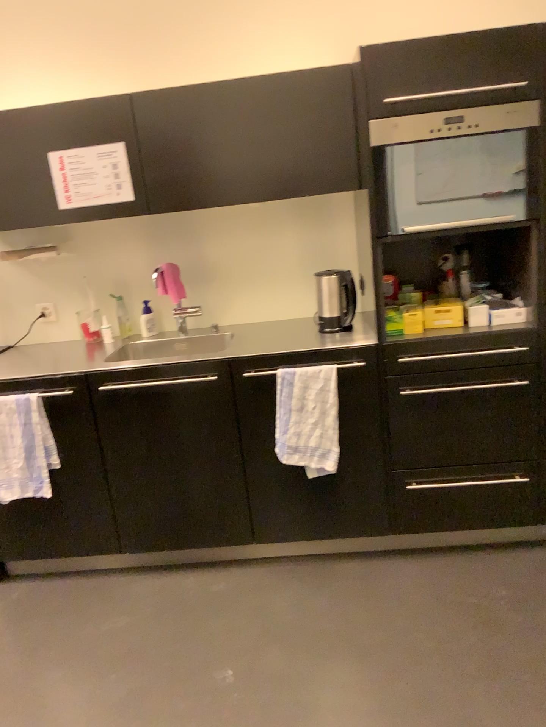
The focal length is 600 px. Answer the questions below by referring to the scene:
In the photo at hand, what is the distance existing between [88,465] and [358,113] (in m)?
1.66

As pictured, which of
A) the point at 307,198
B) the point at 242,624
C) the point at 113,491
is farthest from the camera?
the point at 307,198

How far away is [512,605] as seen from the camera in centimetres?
207

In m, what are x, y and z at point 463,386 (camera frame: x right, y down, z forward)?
(0.70, 0.11, 2.21)

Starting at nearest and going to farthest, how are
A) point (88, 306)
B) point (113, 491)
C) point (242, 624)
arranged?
point (242, 624), point (113, 491), point (88, 306)

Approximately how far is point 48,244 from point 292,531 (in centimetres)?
169

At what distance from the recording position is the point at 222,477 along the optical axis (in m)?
2.37

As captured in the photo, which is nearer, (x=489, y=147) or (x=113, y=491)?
(x=489, y=147)

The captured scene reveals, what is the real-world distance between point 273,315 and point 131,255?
71 centimetres

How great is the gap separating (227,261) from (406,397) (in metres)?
1.06

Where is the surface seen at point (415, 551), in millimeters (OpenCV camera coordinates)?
(576, 786, 2422)

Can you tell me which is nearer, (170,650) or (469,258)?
(170,650)

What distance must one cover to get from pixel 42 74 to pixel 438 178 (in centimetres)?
175

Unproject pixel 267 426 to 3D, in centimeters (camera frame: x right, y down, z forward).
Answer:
(-2, 27, 230)

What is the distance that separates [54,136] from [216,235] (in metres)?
0.78

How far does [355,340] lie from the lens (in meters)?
2.32

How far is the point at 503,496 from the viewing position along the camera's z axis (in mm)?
2318

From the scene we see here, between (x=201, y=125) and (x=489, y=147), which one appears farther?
(x=201, y=125)

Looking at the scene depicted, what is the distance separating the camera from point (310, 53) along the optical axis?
2494 millimetres

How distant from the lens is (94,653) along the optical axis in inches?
81.0

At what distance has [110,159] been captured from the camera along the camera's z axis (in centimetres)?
232

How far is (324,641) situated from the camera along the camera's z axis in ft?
6.55

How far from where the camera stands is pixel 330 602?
2186mm
